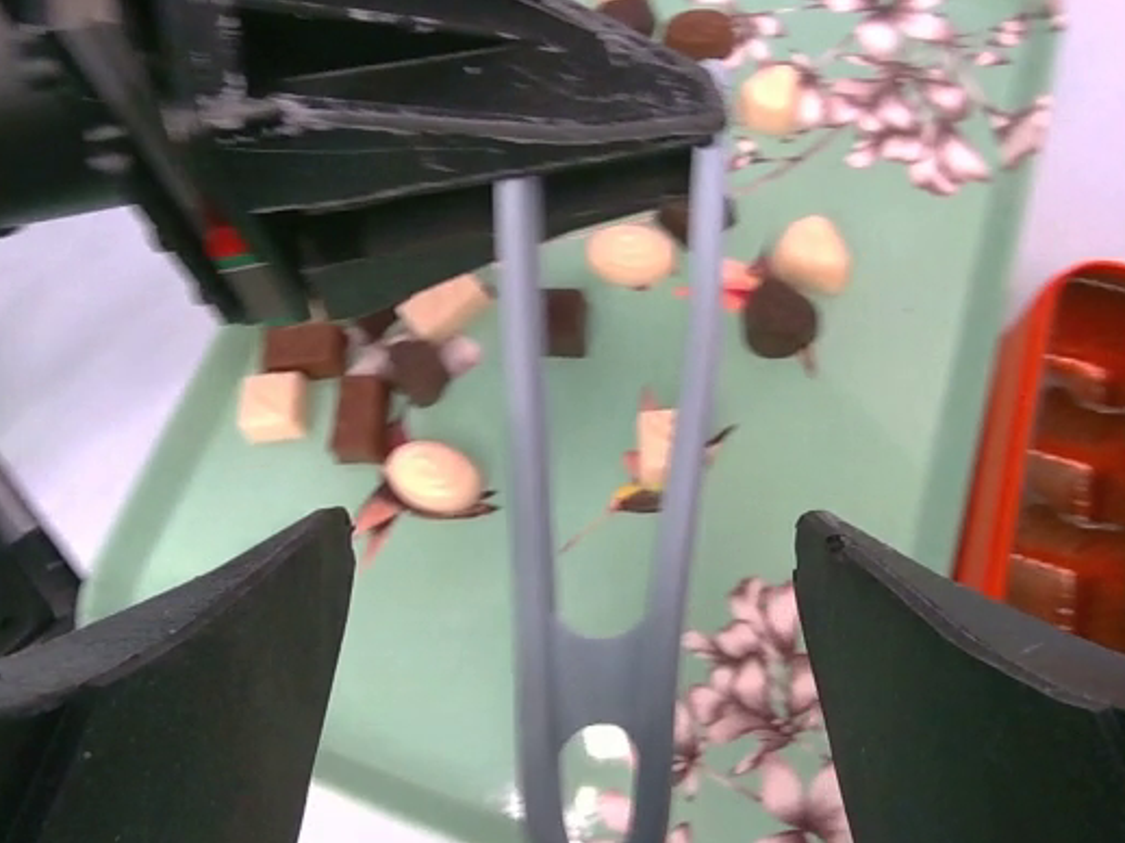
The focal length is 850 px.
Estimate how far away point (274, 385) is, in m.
0.35
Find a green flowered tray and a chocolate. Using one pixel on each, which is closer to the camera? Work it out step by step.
Green flowered tray: at (921, 38), depth ≈ 40.1 cm
Chocolate: at (309, 348), depth ≈ 35.5 cm
Compare the depths: 35.5 < 40.1
Closer to the camera: chocolate
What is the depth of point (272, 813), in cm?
11.3
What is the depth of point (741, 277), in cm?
36.3
